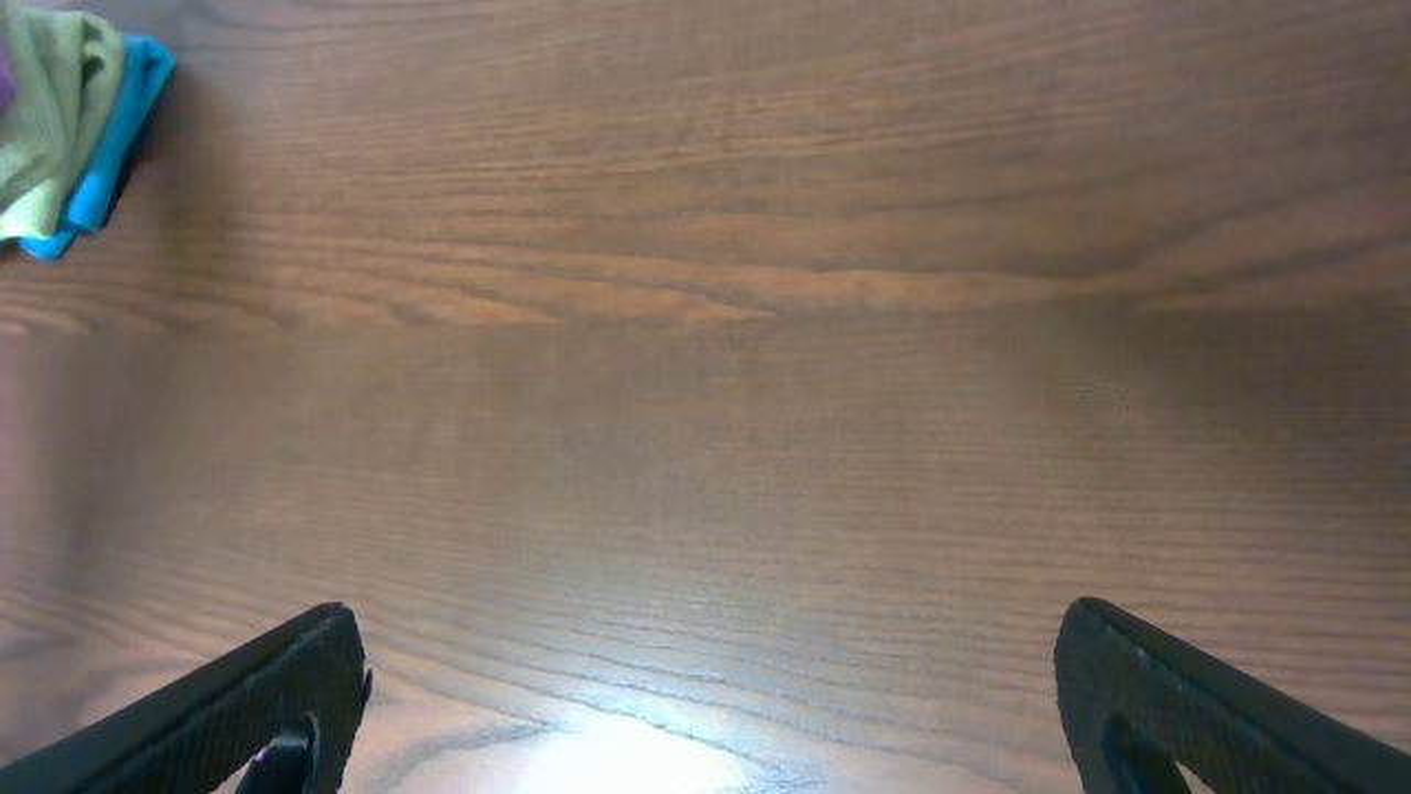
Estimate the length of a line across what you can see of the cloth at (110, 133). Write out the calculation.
Physical span ≈ 16.2 cm
Opposite edges: (49, 258), (156, 43)
Apparent span = √((156 - 49)² + (258 - 43)²) = 240 px
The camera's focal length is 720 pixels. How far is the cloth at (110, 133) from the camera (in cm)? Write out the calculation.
Depth = focal length · physical span / apparent span = 720 · 16.2 / 240 = 48.6 cm
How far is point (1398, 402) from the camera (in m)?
0.236
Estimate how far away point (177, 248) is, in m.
0.449
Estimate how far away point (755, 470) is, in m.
0.300
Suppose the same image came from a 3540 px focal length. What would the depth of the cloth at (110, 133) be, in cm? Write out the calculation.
Depth = focal length · physical span / apparent span = 3540 · 16.2 / 240 = 238.9 cm
